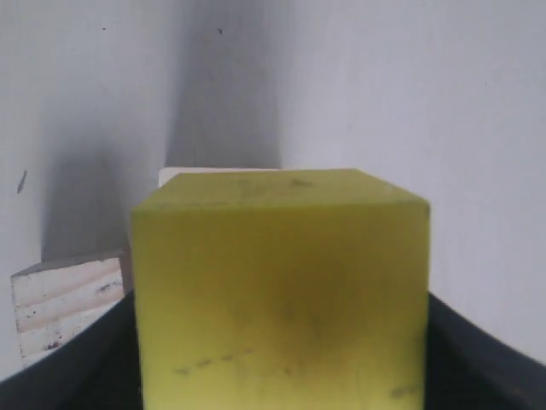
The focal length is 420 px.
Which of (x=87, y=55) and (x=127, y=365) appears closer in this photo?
(x=127, y=365)

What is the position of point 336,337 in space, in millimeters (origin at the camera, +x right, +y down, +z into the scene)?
(12, 28, 80)

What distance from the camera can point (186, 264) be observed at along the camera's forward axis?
77mm

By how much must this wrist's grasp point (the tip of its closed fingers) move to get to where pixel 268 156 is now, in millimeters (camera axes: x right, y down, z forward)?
(-4, -55, 160)

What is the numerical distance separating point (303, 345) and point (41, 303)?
0.17 meters

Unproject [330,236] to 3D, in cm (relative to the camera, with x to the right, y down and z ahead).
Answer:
(1.1, 0.9, 7.9)

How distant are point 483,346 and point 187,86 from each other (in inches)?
9.23

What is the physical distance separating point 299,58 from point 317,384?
25.0 cm

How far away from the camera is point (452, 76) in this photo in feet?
1.02

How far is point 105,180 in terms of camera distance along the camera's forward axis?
0.26m

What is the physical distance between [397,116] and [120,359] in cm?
26.4

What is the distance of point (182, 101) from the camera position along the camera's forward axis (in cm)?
26.9

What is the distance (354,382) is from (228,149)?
0.22m

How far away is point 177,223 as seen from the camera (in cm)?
7.6

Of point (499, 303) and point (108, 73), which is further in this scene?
point (499, 303)

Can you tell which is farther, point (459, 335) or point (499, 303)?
point (499, 303)

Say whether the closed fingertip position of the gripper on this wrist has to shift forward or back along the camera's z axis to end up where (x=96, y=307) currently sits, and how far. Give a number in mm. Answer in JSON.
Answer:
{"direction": "forward", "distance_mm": 88}

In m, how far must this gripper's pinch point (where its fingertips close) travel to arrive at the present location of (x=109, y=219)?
0.17

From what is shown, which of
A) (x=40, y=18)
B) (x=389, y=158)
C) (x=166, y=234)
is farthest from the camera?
(x=389, y=158)

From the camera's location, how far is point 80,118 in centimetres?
25.6

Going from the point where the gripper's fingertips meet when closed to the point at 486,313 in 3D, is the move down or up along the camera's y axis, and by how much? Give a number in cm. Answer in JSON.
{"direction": "down", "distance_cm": 5.9}

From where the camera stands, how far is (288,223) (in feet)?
0.26

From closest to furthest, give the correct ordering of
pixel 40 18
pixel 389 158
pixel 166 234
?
pixel 166 234 → pixel 40 18 → pixel 389 158

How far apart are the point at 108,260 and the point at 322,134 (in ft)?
0.52

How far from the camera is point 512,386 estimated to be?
0.06m

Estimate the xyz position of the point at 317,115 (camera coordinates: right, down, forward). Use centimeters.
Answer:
(3.2, -5.0, 28.8)

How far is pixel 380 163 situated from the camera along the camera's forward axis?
0.30 m
